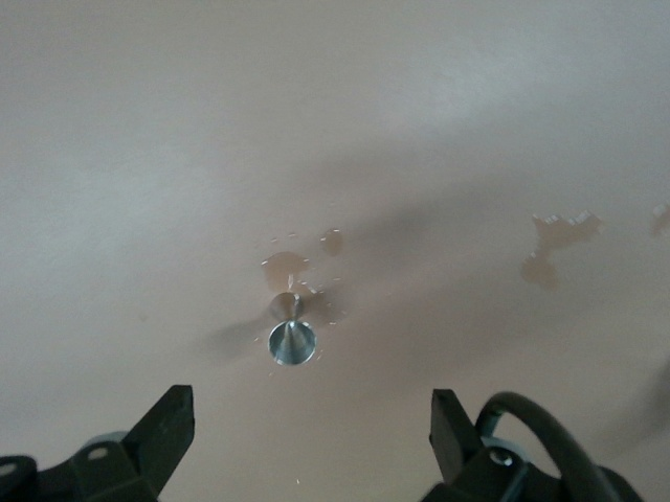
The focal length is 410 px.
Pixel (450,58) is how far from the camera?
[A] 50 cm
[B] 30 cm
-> A
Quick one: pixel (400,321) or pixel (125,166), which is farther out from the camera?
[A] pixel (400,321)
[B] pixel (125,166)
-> A
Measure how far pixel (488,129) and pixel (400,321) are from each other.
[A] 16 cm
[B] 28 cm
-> B
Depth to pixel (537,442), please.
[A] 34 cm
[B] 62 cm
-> B
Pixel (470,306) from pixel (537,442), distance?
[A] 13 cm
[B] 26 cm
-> B
